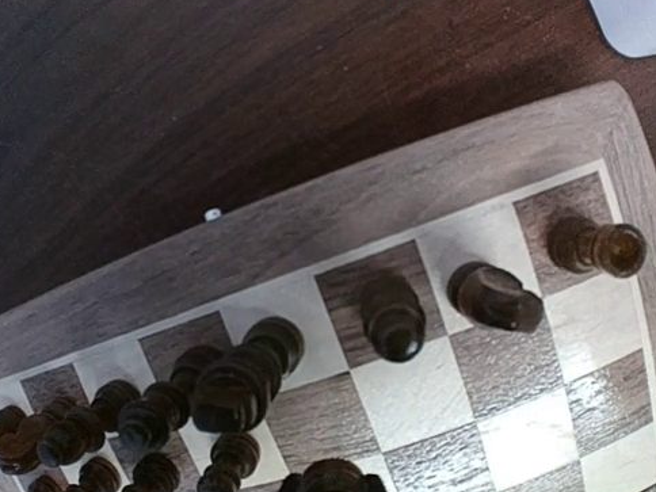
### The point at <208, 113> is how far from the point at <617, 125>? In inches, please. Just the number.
5.4

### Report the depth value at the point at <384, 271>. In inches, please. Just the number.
5.1

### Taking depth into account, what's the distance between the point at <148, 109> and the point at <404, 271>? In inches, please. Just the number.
4.3

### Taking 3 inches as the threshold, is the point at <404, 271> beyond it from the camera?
yes

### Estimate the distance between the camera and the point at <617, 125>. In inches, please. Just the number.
4.7

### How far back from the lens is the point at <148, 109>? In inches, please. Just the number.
6.2

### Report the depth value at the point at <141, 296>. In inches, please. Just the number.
5.3

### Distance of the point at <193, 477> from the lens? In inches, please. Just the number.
5.4

